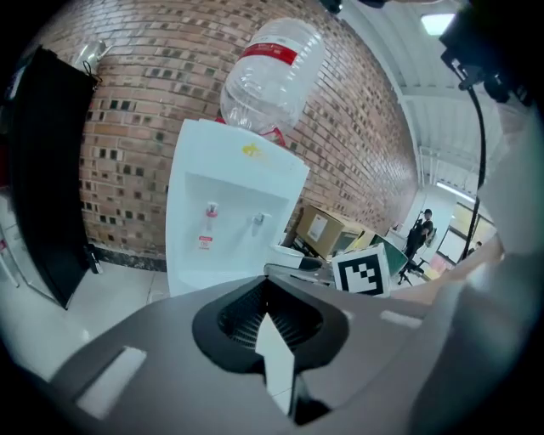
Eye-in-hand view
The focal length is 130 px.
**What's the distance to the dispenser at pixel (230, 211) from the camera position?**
I'd say 27.4 centimeters.

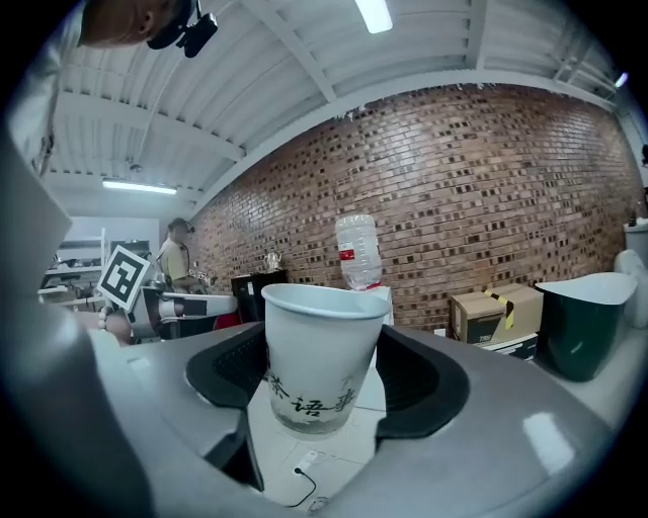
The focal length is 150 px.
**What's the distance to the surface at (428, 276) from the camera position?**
I'd say 95.9 centimeters.

